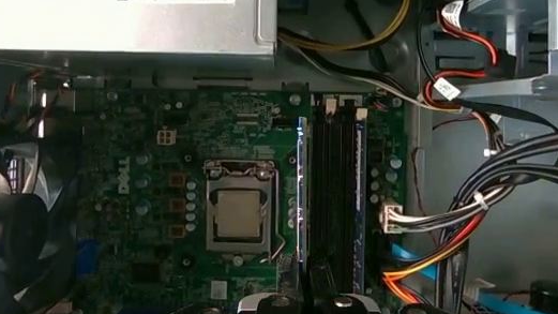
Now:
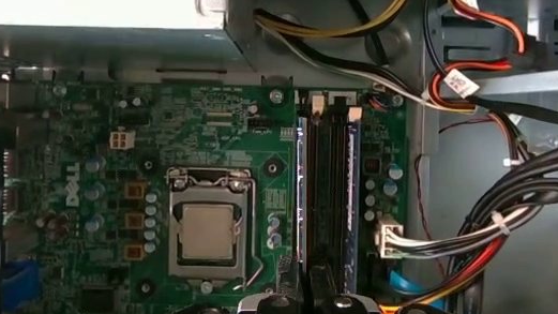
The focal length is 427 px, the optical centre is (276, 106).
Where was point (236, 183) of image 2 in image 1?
[262, 173]
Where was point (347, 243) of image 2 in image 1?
[356, 222]
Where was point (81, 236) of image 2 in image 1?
[131, 218]
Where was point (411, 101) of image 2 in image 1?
[408, 102]
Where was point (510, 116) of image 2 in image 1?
[490, 114]
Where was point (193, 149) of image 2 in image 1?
[225, 144]
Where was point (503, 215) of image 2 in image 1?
[483, 194]
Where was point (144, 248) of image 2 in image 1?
[185, 227]
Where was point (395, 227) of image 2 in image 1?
[396, 207]
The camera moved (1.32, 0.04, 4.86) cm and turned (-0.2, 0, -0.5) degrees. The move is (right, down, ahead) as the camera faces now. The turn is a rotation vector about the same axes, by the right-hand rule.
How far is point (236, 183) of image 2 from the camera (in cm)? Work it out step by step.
Match in image 1: (262, 173)
Lens distortion: small
With the camera's turn undone = (262, 173) rotated by (0.2, 0, 0.5) degrees = (261, 171)
Disparity in x = 261 − 236 = 25 px
Pixels from centre = 261 − 276 = -15 px
Depth = (focal length × move right − pixels from centre × move ahead) / disparity = (427 × 1.32 − (-15) × 4.86) / 25 = (563.64 − (-72.9)) / 25 = 636.54 / 25 = 25.5 cm
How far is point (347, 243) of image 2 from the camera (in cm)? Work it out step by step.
Match in image 1: (356, 222)
Lens distortion: small
With the camera's turn undone = (356, 222) rotated by (0.2, 0, 0.5) degrees = (355, 221)
Disparity in y = 221 − 243 = -22 px
Pixels from centre = 221 − 106 = 115 px
Depth = (focal length × move down − pixels from centre × move ahead) / disparity = (427 × 0.04 − 115 × 4.86) / (-22) = (17.08 − 558.9) / (-22) = -541.82 / (-22) = 24.6 cm
